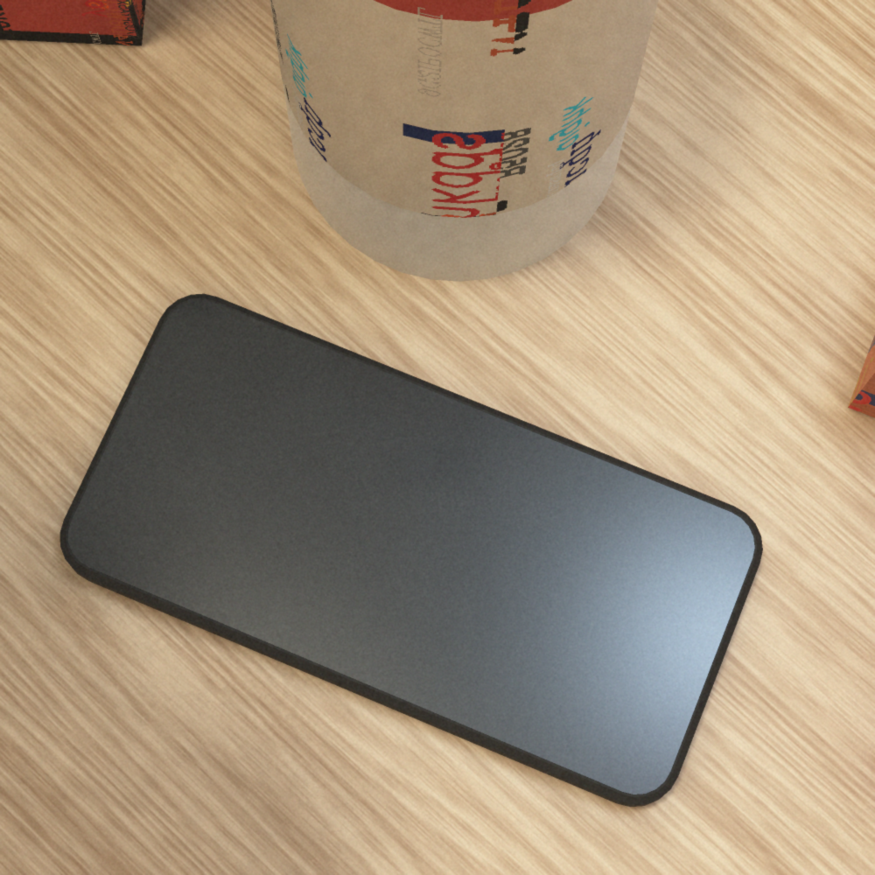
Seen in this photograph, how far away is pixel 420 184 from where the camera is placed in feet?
1.298

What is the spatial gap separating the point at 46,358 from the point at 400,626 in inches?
3.95

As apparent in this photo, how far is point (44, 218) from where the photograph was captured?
1.484 ft

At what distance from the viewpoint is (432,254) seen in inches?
17.06

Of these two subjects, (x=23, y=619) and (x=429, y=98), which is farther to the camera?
(x=23, y=619)

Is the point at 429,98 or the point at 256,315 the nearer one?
the point at 429,98

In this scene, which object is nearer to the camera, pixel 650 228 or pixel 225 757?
pixel 225 757

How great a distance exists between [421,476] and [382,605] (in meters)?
0.029

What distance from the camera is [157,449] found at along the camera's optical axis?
430 mm

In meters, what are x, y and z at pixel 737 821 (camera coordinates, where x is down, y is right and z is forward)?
(0.081, 0.063, 0.420)

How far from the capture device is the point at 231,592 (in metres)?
0.423

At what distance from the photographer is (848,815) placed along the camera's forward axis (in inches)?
16.54

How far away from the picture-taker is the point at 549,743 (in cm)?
41.5

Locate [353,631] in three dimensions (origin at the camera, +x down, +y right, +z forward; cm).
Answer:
(4.1, -1.8, 42.1)

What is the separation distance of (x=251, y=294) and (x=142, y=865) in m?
0.127

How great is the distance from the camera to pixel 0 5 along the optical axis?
446 mm

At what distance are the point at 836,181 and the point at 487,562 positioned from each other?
0.398ft
